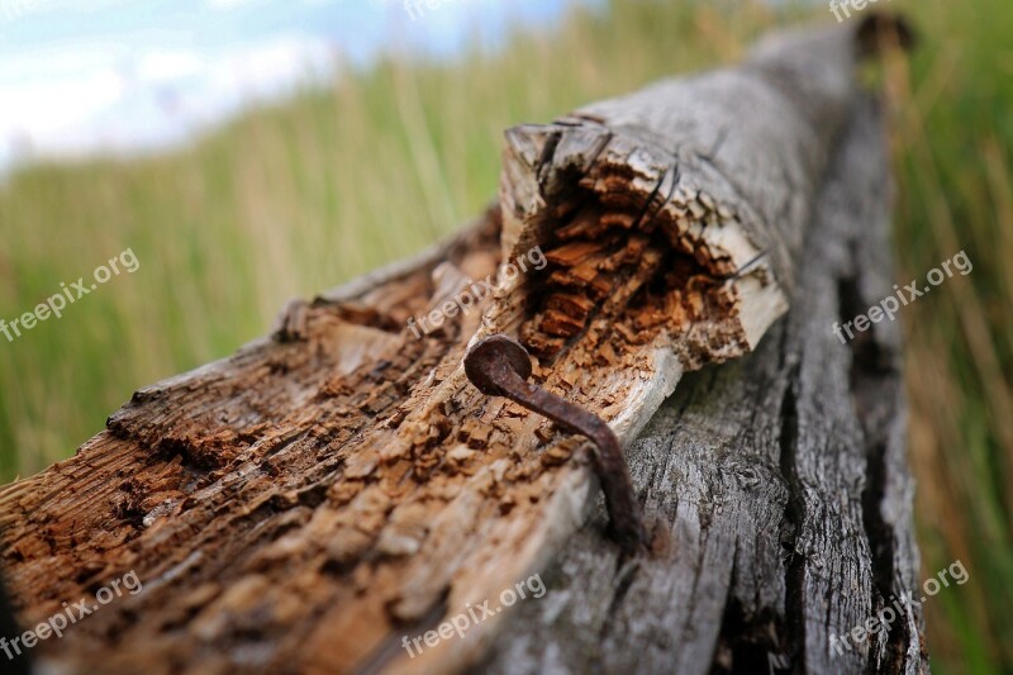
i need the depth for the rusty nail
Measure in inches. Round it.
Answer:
about 5 inches
